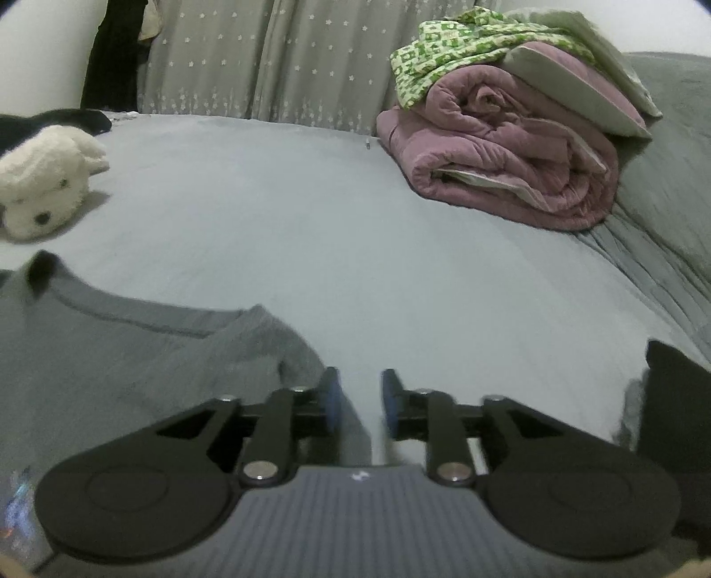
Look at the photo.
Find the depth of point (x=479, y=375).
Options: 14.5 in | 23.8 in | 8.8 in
8.8 in
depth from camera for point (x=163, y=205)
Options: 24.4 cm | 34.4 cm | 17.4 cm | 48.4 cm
34.4 cm
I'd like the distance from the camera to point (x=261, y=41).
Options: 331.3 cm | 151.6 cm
151.6 cm
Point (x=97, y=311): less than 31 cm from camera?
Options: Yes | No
Yes
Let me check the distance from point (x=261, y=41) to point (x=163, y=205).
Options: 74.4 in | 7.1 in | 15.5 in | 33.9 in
74.4 in
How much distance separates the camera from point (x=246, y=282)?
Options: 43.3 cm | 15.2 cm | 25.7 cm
25.7 cm
